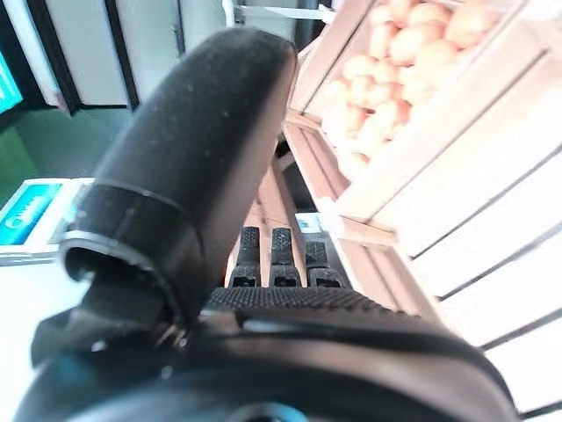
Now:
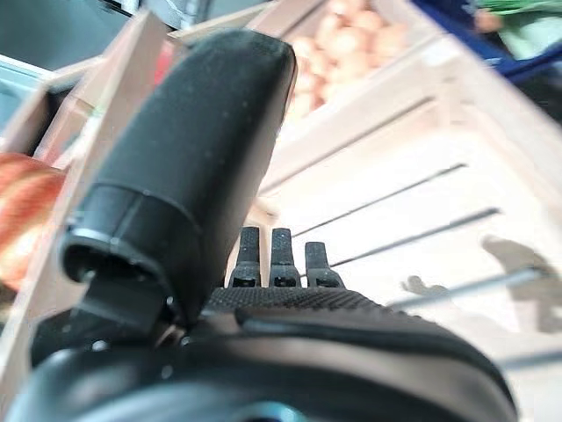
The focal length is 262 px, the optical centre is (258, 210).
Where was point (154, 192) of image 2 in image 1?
on the gripper
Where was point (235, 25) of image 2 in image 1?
hidden
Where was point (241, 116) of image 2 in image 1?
on the gripper
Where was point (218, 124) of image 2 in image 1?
on the gripper
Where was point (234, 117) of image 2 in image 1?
on the gripper
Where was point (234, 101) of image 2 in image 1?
on the gripper
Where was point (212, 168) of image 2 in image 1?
on the gripper
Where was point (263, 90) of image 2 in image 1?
on the gripper
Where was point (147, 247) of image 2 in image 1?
on the gripper
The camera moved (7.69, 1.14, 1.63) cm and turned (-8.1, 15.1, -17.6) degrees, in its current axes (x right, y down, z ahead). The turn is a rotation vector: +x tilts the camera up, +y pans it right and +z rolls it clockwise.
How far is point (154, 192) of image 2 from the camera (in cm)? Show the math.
Same point in image 1: it moves with the camera, so can't triangulate
Depth by eye ~ 4.6 cm
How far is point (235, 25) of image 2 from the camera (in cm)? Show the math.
Same point in image 1: hidden, so can't triangulate
Depth by eye ~ 65.4 cm
